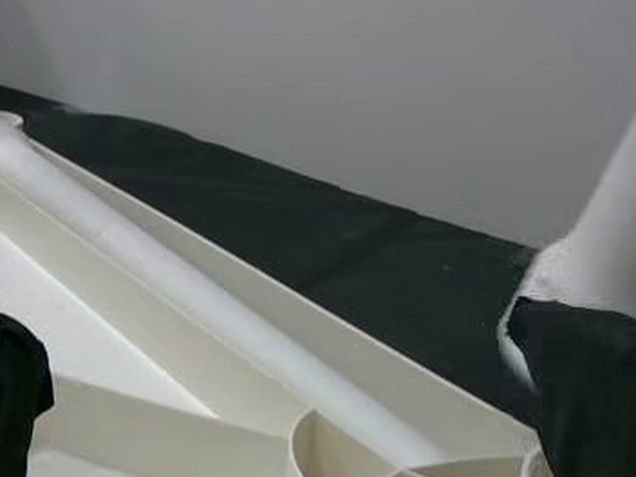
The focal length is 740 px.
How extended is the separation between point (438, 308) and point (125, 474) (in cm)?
19.5

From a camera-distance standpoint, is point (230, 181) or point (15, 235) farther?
point (230, 181)

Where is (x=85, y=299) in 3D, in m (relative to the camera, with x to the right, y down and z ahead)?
(-0.107, 0.028, 0.326)

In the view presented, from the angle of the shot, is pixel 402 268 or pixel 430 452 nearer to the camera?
pixel 430 452

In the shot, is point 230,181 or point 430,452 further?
point 230,181

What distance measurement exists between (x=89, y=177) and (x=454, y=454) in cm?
25.0

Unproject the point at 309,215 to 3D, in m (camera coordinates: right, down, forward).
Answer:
(-0.006, -0.014, 0.483)

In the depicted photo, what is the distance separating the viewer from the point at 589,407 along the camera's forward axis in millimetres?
88

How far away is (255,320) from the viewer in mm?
288

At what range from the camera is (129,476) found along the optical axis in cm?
23.0

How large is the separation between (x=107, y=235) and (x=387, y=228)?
0.201 m

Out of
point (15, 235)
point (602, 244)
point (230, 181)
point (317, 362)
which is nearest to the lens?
point (602, 244)

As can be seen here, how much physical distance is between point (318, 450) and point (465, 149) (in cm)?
37.0

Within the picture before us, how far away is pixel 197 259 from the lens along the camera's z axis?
32.5 cm

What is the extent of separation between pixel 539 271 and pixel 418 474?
0.230 ft

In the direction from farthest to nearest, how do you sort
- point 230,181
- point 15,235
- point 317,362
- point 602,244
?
point 230,181 > point 15,235 > point 317,362 > point 602,244

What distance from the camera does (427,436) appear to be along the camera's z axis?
24.9cm

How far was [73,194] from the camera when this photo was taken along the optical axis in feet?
1.239

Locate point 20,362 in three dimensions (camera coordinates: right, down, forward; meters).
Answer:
(-0.038, 0.016, 0.088)

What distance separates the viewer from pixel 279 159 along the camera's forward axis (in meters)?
0.642

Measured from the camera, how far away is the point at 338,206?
50.7 cm

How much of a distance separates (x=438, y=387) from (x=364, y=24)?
15.25 inches

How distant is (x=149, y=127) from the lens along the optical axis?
64.8 centimetres
